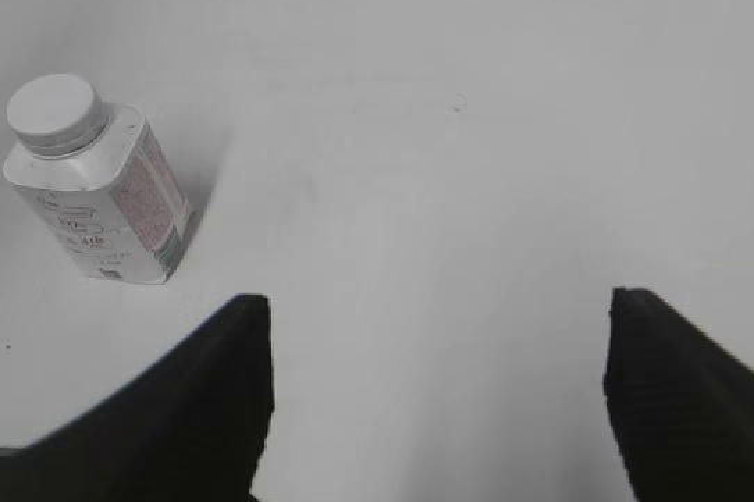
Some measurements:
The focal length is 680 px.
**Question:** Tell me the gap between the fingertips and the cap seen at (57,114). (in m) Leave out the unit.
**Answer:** 0.266

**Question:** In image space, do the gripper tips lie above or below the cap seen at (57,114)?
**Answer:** Below

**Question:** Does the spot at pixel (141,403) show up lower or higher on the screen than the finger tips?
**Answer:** Lower

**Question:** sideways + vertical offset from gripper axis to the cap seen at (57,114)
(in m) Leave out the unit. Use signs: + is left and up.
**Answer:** [0.170, -0.020]

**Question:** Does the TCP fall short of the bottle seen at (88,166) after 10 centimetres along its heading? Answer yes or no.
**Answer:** Yes

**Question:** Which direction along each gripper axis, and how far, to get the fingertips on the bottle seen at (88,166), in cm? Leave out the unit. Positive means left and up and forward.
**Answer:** [16.3, -4.7, 20.7]

